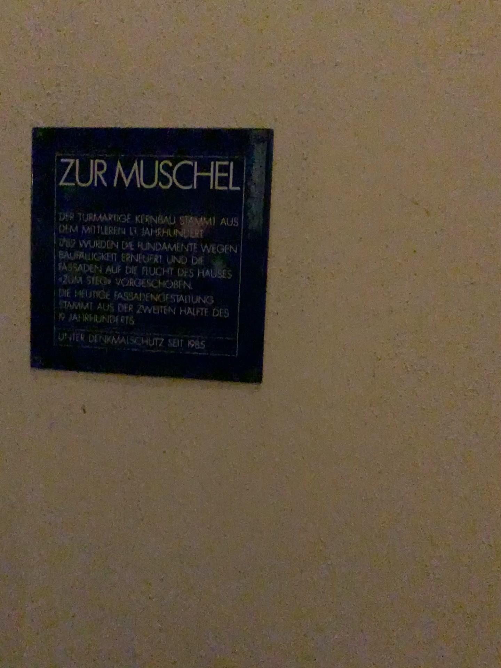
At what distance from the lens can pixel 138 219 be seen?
63cm

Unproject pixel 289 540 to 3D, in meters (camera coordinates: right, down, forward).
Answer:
(0.05, 0.24, 0.64)

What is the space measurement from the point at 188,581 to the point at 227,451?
0.55ft

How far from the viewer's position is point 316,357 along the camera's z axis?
62 cm

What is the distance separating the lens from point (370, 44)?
0.58 metres

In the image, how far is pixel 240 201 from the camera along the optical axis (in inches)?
24.1

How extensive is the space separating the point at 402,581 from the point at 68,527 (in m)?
0.40

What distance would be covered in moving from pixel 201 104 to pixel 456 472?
19.3 inches

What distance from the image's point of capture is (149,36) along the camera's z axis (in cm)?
62

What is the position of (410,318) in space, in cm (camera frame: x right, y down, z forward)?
(17, -1, 60)

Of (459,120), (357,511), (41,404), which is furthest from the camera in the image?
(41,404)

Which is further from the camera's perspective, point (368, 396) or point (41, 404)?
point (41, 404)

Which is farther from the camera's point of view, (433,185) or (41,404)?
(41,404)

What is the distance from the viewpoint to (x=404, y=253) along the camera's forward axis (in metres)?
0.59

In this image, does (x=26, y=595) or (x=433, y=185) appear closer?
(x=433, y=185)

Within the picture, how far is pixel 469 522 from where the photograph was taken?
0.61m

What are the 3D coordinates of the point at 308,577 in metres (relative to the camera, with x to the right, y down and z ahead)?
(0.07, 0.29, 0.64)

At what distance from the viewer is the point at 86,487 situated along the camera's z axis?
2.20ft

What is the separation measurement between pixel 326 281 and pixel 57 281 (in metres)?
0.31

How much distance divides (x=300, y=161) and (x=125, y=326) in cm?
27

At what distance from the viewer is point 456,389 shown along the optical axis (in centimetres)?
60

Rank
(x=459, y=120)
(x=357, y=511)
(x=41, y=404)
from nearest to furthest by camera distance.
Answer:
(x=459, y=120), (x=357, y=511), (x=41, y=404)

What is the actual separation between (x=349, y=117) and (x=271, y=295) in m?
0.21
